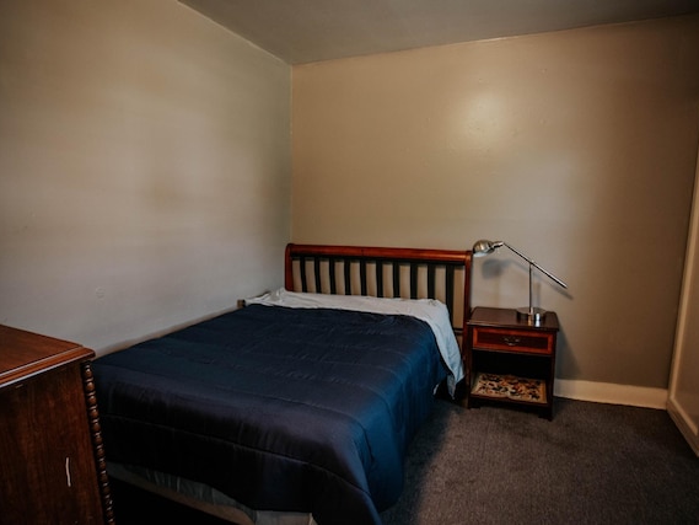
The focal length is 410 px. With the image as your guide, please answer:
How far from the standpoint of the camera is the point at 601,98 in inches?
97.3

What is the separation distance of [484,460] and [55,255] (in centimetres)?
219

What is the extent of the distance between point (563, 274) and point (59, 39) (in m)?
2.93

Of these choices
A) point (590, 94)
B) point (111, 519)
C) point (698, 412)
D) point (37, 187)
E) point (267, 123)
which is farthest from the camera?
point (267, 123)

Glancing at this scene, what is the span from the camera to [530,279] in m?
2.58

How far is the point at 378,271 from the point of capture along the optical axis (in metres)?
3.06

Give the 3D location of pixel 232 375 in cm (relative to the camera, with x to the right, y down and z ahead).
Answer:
(-47, 46, 167)

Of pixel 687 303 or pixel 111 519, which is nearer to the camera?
pixel 111 519

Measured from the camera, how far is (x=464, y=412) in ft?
8.35

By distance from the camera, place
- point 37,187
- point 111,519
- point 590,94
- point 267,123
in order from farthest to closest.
1. point 267,123
2. point 590,94
3. point 37,187
4. point 111,519

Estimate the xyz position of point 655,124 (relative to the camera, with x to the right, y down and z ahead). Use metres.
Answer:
(1.81, -0.81, 2.39)

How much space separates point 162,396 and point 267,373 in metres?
0.39

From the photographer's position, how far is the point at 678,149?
2.35 m

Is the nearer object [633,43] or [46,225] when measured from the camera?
[46,225]

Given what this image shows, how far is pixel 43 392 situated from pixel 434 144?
2557 millimetres

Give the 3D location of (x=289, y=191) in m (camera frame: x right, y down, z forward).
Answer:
(-0.48, -0.57, 3.29)

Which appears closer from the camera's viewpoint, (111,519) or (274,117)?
(111,519)

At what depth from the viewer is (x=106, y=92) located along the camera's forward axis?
1.92 metres

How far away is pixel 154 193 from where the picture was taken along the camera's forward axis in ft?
7.16

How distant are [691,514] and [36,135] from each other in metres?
3.07

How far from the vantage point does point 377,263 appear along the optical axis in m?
3.06

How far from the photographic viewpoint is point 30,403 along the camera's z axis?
937mm

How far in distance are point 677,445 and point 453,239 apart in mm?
1689
